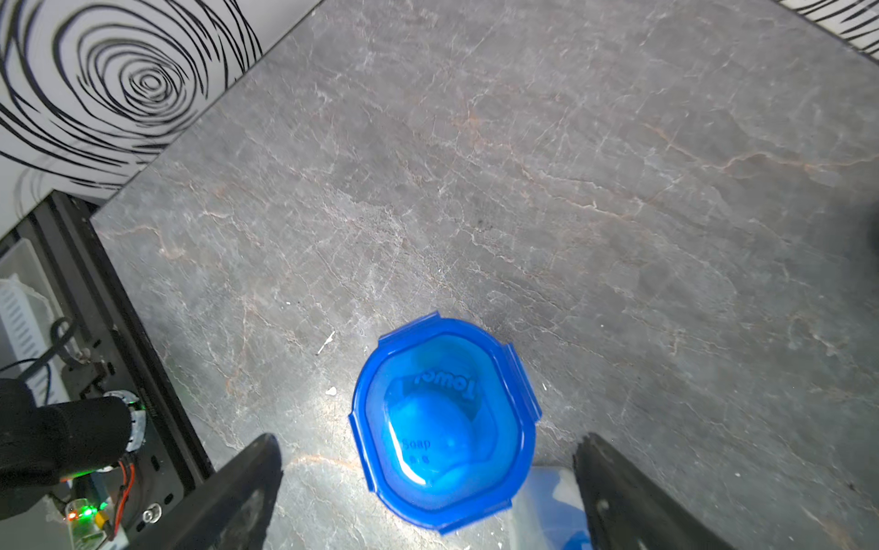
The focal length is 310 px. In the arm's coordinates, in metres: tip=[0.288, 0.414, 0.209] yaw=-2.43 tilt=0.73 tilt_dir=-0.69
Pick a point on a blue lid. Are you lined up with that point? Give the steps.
Blue lid: pixel (444, 417)
Spot straight below the gripper: (447, 421)
Error right in the image ≈ -0.002 m
Error up in the image ≈ 0.001 m
Image right, in the arm's axes = (cos(yaw), sin(yaw)) = (cos(-2.43), sin(-2.43)) = (-0.757, -0.653)
Image up, in the arm's axes = (-sin(yaw), cos(yaw)) = (0.653, -0.757)
Move = error right × image right + error up × image up = -0.002 × (-0.757, -0.653) + 0.001 × (0.653, -0.757) = (0.002, 0.001) m
Target = tip + move = (0.288, 0.414) + (0.002, 0.001) = (0.290, 0.415) m
Distance to move = √(0.002² + 0.001²) = 0.002 m
Lined up (within 0.02 m)? 0.002 < 0.02, so yes
